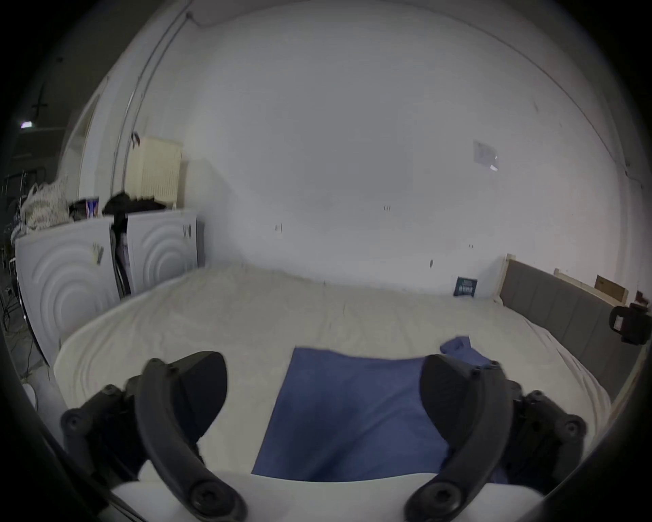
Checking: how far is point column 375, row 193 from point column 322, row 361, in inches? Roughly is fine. 37 inches
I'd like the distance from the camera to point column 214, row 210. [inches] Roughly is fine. 48 inches
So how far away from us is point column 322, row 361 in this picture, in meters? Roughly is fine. 0.47 meters
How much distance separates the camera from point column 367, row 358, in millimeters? 487 millimeters
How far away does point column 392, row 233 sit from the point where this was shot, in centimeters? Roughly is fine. 109 centimeters
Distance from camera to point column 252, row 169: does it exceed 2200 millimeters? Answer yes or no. No
